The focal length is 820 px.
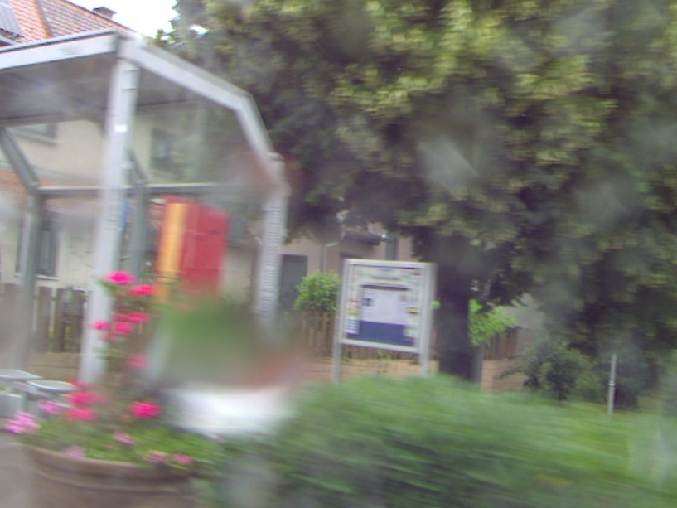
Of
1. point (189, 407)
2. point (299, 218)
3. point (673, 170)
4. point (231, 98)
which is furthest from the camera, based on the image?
point (299, 218)

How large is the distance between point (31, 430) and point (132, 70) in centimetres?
333

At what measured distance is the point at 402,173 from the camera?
6569 millimetres

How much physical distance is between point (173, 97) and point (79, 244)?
12.6 metres

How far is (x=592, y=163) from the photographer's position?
7084 millimetres

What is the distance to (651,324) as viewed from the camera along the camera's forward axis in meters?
8.61

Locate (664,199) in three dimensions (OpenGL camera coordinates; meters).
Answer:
(3.03, 0.49, -7.45)

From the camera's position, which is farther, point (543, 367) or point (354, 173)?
point (543, 367)

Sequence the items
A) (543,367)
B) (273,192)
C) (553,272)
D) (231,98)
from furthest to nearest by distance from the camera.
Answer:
1. (543,367)
2. (553,272)
3. (273,192)
4. (231,98)

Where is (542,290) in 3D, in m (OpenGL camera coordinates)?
(2.13, -0.36, -8.39)

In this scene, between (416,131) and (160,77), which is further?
(416,131)

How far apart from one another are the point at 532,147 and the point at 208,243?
8.52 feet

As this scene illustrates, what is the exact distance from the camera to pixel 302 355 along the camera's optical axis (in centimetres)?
1675

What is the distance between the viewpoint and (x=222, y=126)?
8.45 meters

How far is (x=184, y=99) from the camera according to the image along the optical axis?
224 inches

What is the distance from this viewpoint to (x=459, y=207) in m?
6.56

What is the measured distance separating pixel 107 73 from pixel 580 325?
17.9 feet

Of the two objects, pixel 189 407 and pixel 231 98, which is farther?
pixel 231 98

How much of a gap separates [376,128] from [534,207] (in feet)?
5.96

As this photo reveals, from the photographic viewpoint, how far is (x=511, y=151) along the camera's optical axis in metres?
6.30

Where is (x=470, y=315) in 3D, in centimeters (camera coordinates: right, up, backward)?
(171, -76, -1045)

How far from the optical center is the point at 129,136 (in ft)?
15.5

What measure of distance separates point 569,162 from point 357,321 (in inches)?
94.9
